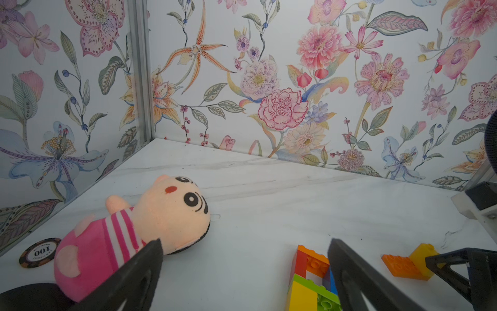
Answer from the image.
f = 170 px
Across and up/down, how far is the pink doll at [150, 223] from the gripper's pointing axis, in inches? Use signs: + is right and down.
-4.7, 3.4
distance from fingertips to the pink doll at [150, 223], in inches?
6.9
